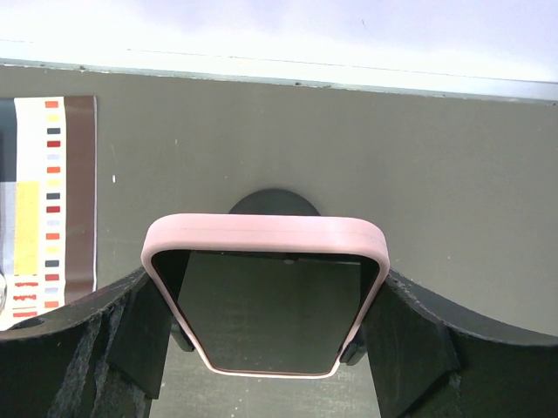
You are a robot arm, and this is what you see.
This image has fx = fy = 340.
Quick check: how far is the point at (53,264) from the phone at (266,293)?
Best guess: 32.6 centimeters.
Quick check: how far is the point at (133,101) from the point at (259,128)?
Best guess: 14.0 centimeters.
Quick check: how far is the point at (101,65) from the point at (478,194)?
Best guess: 44.4 centimeters.
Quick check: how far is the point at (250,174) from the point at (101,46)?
Best guess: 21.5 centimeters.
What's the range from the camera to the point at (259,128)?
37.5 centimeters from the camera.
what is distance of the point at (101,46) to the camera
Roughly 36.8 centimeters.
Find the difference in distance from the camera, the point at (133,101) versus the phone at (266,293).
25.3 centimeters more distance.
